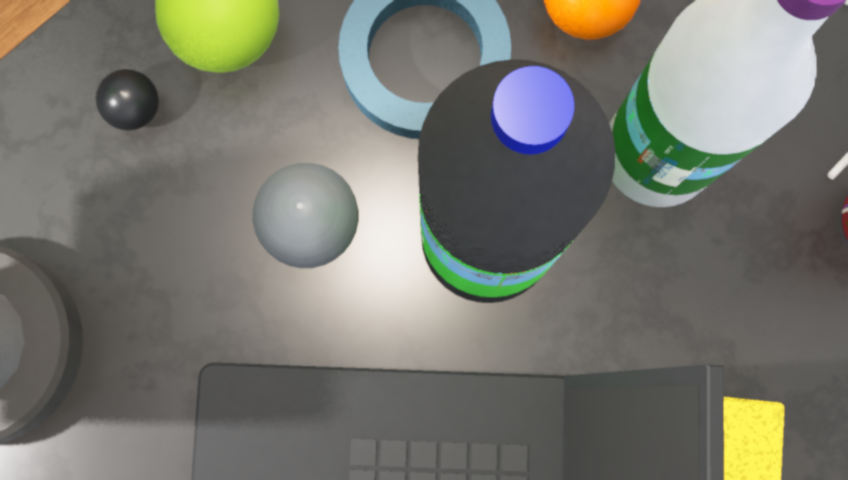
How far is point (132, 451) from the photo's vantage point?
685mm

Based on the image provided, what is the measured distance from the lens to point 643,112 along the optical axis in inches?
23.00

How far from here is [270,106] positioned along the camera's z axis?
2.361 ft

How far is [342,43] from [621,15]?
0.181 metres

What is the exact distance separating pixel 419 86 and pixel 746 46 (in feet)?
0.937

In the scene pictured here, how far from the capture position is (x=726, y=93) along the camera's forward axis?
0.502 m

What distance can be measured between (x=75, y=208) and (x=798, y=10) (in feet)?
1.573

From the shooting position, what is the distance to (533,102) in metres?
0.398

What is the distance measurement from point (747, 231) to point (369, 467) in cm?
29.0

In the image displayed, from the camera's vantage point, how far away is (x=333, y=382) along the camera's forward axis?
2.228ft

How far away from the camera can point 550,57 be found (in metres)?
0.724

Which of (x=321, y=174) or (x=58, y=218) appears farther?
(x=58, y=218)

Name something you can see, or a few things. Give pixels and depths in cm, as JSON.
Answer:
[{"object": "ball", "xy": [305, 215], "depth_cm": 64.1}]

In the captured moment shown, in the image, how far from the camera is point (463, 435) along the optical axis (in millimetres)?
674

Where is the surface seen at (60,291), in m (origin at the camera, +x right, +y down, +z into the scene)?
(-0.230, 0.033, 0.677)

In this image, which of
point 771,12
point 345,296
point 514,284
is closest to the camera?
point 771,12

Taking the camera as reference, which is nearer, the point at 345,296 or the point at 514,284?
the point at 514,284

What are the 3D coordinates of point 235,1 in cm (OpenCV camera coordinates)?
(-11.6, -14.7, 65.9)
